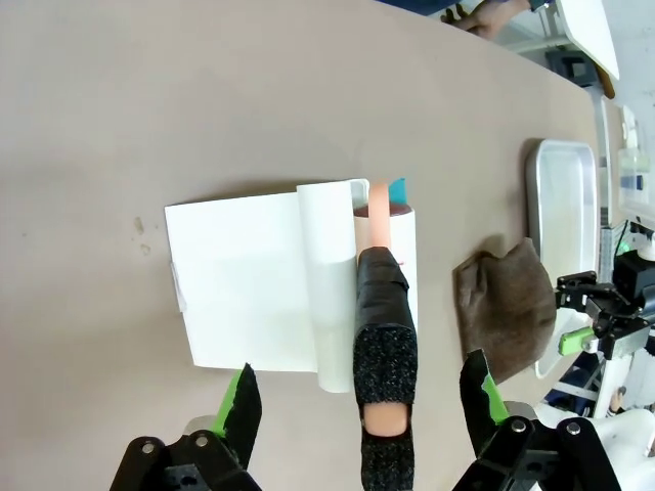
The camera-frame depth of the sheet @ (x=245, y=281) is 201 millimeters.
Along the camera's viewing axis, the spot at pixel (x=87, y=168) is 176 millimeters out.
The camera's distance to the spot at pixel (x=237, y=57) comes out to 219 millimeters.
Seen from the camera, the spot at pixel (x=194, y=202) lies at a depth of 216 millimeters.
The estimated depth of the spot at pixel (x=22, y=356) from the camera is 160 millimeters.
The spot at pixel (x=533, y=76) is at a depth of 453 millimeters.
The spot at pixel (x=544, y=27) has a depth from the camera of 839 millimeters.
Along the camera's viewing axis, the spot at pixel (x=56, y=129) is 162 millimeters out.
